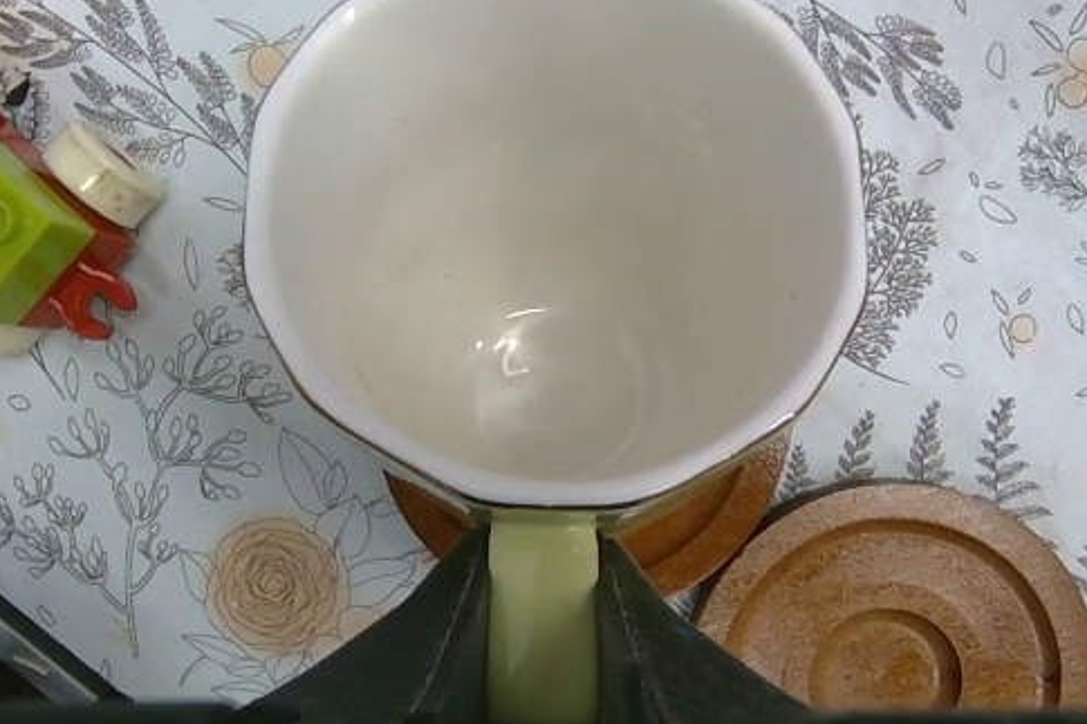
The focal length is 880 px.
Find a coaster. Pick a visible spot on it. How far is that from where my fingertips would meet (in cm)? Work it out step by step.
Where the fingertips would meet: pixel (543, 558), depth ~ 14.9 cm
Coaster: pixel (886, 595), depth ~ 23.4 cm
Forward = object depth - fingertip depth = 23.4 - 14.9 = 8.5 cm
Right of the fingertips ~ 9.1 cm
Down from the fingertips ~ 2.0 cm
Distance = sqrt(forward**2 + right**2 + down**2) = sqrt(8.5**2 + 9.1**2 + 2.0**2) = 12.6 cm
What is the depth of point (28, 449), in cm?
24.8
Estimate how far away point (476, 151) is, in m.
0.14
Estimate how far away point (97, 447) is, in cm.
24.8
